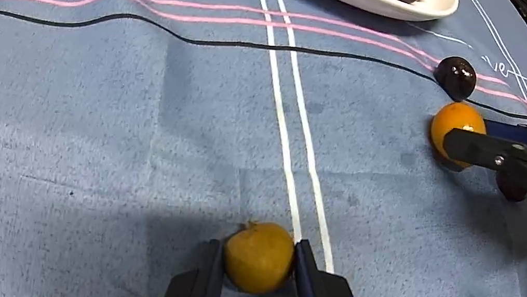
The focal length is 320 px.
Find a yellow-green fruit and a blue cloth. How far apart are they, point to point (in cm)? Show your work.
Yellow-green fruit: at (258, 253), depth ≈ 11.1 cm
Blue cloth: at (34, 173), depth ≈ 11.7 cm
Difference in the image plane ≈ 10.4 cm
Depth difference = 11.7 - 11.1 = 0.6 cm
Distance = √(difference in the image plane² + depth difference²) = √(10.4² + 0.6²) = 10.4 cm
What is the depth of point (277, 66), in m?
0.18
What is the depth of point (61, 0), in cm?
15.6
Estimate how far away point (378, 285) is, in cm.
13.9
